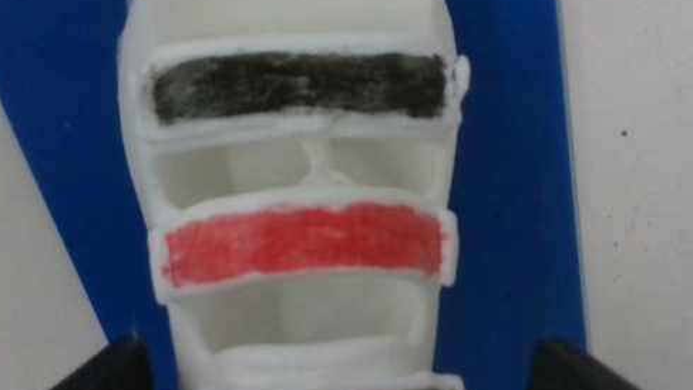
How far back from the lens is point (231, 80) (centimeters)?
Roughly 9.0 cm.
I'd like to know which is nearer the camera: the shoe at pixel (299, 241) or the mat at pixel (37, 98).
The shoe is in front.
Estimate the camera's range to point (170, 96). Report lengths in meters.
Close to 0.090 m.
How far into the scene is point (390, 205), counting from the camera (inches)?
Approximately 3.7 in.
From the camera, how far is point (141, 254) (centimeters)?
About 14.1 cm from the camera.
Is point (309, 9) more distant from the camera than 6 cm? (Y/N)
Y
